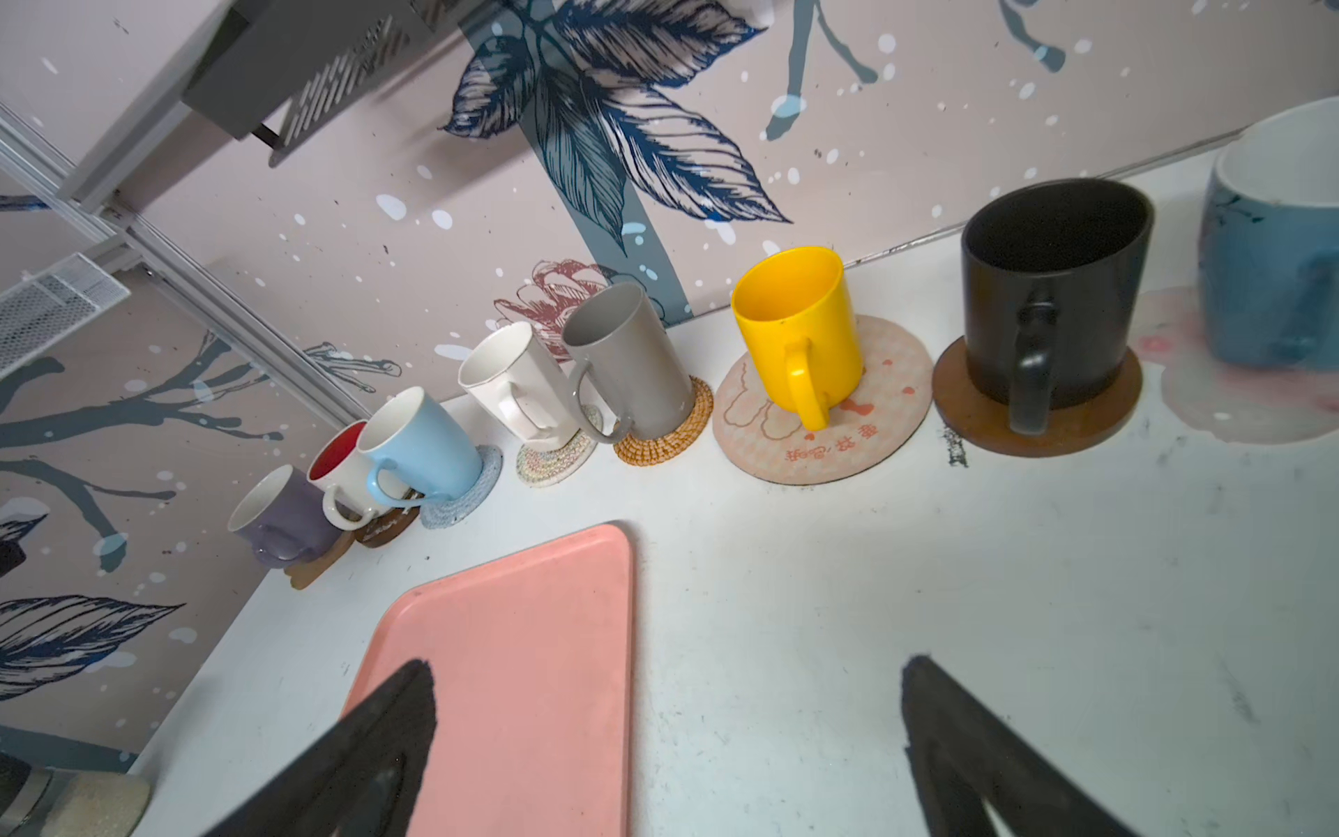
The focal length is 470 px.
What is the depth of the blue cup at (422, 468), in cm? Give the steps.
True span ≈ 11.7 cm
Edges: (374, 414), (450, 499)
Span in the image = sqrt((450 - 374)^2 + (499 - 414)^2) = 114 px
Depth = focal length * true span / span in the image = 470 * 11.7 / 114 = 48.2 cm
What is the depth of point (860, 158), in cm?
45.4
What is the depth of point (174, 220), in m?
0.611
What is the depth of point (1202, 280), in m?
0.250
